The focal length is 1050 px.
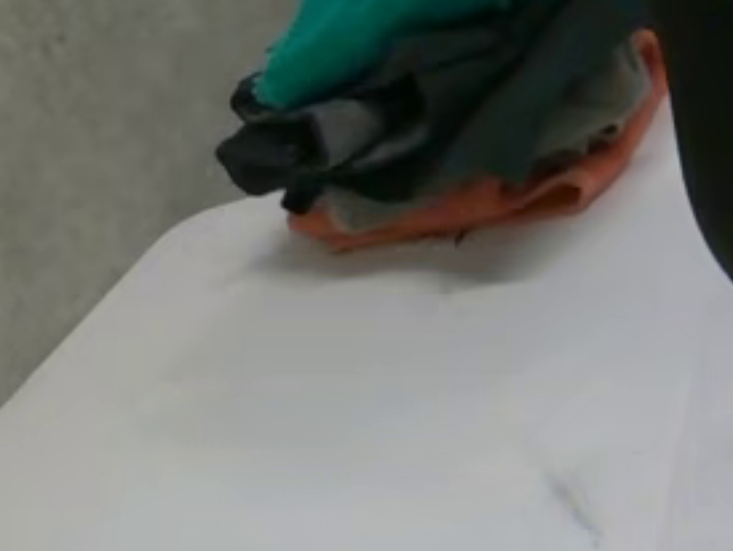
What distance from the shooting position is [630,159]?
2.156 feet

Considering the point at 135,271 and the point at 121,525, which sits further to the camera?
the point at 135,271

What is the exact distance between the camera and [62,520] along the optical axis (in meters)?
0.600

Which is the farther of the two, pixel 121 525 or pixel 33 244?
pixel 33 244

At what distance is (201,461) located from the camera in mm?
586

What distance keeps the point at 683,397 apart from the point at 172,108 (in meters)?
0.701

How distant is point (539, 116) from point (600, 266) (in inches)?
3.30

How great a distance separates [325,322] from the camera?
662 mm

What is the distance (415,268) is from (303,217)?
0.111 meters

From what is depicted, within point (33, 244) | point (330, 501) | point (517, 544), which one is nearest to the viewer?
point (517, 544)

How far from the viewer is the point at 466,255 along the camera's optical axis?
648 millimetres

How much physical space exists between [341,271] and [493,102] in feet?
0.616

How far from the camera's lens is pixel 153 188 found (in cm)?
100.0

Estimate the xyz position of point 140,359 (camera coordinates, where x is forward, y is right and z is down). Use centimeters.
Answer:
(75.4, -16.3, 6.1)

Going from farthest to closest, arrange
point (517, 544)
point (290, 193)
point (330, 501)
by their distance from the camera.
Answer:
point (290, 193) → point (330, 501) → point (517, 544)

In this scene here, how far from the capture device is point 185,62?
1.071 metres

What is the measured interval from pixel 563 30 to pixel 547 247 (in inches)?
4.77

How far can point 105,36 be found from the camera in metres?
0.977

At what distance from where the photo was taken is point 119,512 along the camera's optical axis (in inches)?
22.80

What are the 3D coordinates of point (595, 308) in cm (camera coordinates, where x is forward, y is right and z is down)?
(54.1, 10.9, 1.5)

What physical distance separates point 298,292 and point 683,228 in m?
0.257

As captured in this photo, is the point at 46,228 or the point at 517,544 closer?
the point at 517,544

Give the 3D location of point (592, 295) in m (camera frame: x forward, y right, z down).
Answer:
(0.552, 0.110, 0.009)
